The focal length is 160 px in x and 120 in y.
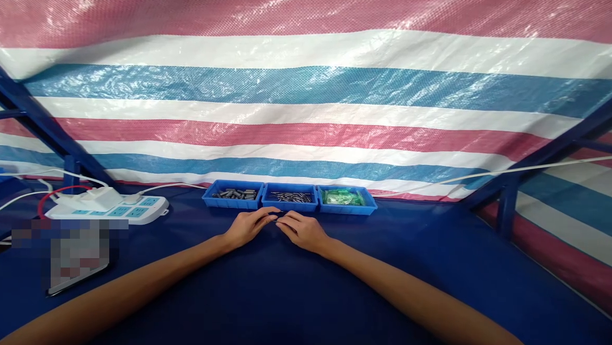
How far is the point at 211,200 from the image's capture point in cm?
41.1

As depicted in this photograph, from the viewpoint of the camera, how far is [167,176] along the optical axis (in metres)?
0.443

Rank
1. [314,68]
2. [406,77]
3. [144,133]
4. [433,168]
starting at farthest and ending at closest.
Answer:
1. [433,168]
2. [144,133]
3. [406,77]
4. [314,68]

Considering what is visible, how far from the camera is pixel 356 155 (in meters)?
0.429

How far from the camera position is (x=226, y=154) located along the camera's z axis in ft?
1.311

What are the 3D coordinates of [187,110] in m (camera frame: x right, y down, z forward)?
(-0.257, -0.180, 0.323)

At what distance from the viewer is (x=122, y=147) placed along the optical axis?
0.376m

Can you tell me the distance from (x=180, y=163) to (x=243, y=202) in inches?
8.57

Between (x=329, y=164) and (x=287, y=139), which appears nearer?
(x=287, y=139)

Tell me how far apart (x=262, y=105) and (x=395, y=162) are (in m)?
0.375

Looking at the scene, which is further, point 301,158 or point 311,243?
point 301,158

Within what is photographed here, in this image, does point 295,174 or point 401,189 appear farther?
point 401,189

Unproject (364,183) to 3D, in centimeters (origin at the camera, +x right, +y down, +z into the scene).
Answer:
(17.6, 4.4, 51.9)

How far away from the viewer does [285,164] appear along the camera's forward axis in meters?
0.442

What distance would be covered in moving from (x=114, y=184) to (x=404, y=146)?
88.7 centimetres

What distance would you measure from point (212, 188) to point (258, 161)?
164mm

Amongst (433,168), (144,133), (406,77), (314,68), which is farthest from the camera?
(433,168)

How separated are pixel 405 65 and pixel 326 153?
0.251 meters

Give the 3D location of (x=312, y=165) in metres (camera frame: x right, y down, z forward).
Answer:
(0.017, -0.026, 0.449)

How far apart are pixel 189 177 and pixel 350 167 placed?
0.468 m

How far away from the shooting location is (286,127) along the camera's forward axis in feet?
1.169

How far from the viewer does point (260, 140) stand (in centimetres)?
37.7

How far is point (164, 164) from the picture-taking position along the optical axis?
409 millimetres
